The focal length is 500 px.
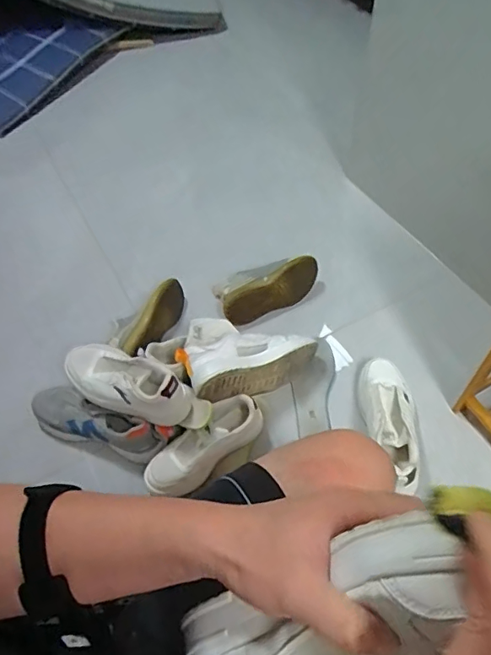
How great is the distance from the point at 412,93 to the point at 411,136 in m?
0.12

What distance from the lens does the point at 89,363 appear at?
0.95 metres

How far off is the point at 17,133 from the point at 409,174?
133.3 cm

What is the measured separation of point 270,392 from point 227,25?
1.86m

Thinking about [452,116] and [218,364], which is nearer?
[218,364]

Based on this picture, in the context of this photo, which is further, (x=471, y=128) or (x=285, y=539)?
(x=471, y=128)

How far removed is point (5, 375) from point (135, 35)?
145.3 cm

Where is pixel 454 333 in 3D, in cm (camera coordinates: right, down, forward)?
(48.2, 1.5, 116.6)

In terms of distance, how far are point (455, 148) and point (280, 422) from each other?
3.232 ft

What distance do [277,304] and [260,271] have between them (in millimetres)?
90

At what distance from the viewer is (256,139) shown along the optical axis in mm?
1602

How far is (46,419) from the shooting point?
3.303 ft

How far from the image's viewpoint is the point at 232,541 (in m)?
0.30

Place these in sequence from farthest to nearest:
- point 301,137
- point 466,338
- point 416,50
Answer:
1. point 301,137
2. point 416,50
3. point 466,338

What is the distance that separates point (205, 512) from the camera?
12.47 inches

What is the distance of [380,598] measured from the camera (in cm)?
24.6

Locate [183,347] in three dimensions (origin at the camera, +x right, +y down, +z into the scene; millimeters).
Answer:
(-126, 40, 1024)

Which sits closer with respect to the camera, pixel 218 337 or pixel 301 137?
pixel 218 337

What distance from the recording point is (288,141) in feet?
5.19

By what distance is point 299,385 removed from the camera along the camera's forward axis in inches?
42.24

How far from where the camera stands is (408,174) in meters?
1.56

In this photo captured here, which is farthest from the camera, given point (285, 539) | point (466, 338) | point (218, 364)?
point (466, 338)

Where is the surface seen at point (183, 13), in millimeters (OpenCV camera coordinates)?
(-258, -1302, 2097)
